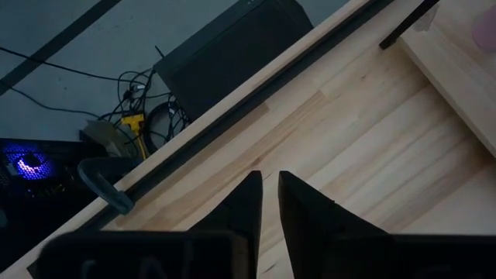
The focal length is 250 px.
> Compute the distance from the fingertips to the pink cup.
39.1 cm
